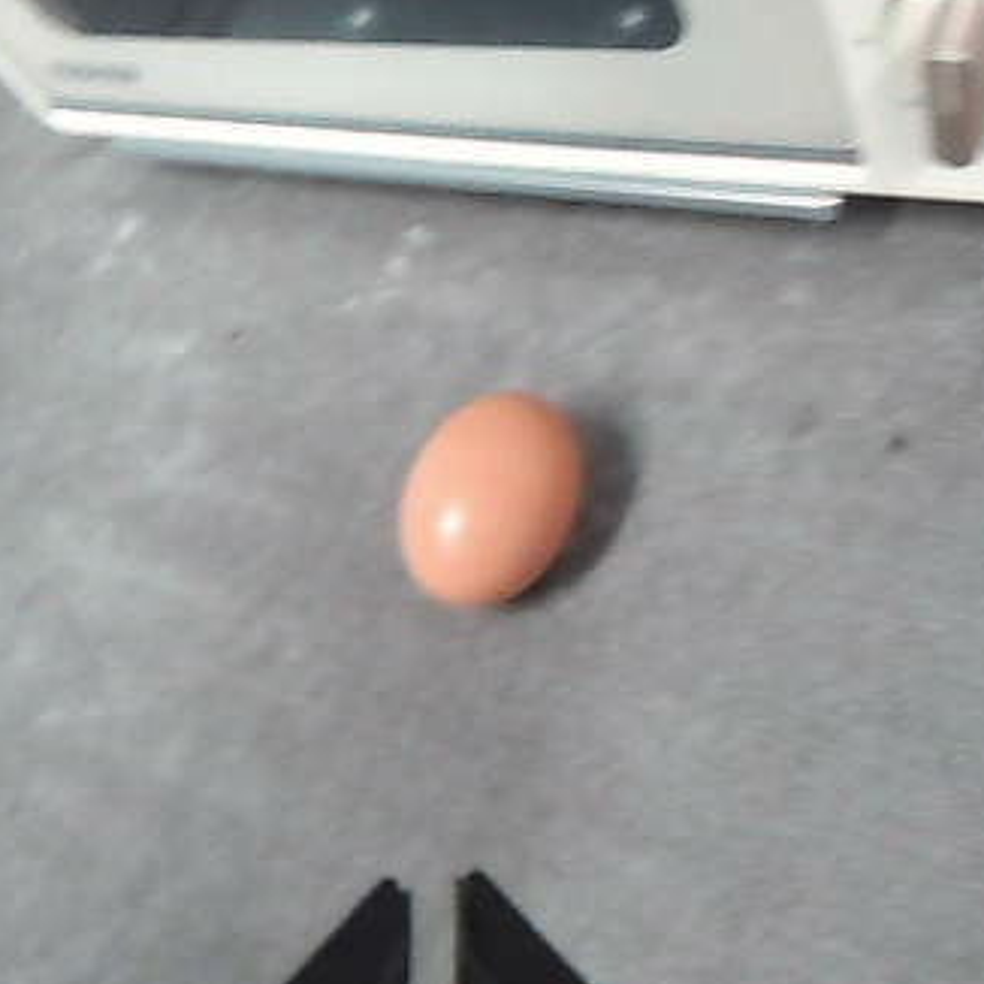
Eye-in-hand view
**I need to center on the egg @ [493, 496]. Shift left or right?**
right

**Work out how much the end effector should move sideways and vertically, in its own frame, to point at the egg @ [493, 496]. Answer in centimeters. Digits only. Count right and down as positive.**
1.6, 2.6

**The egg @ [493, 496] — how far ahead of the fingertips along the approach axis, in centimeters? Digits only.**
21.3

